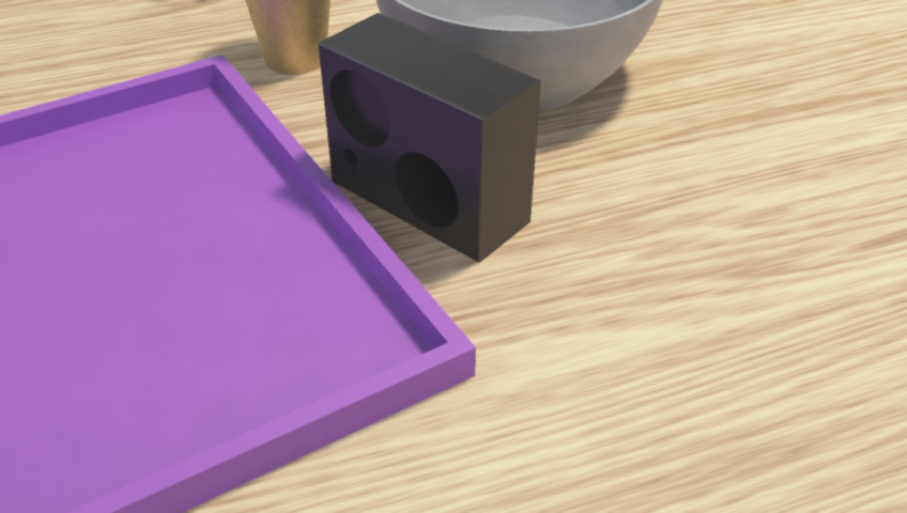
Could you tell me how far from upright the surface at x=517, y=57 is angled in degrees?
12°

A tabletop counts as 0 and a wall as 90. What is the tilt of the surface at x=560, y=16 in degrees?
49°

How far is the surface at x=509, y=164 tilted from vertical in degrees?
0°

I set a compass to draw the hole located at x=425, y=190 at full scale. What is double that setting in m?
0.038 m

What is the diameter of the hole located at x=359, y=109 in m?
0.038 m

